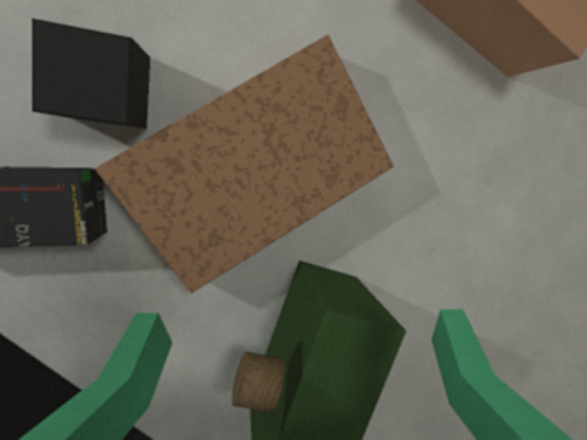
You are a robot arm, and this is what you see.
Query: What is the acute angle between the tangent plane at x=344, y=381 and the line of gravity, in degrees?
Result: 90
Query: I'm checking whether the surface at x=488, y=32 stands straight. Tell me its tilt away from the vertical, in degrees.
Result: 0
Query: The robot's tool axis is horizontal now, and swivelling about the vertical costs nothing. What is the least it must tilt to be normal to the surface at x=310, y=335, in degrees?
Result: 1
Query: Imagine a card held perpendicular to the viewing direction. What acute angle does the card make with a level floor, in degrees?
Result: 14
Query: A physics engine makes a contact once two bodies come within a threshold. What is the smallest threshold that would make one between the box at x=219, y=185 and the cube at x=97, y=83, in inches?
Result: 0.3
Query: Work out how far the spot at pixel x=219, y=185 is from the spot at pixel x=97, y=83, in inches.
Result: 2.8
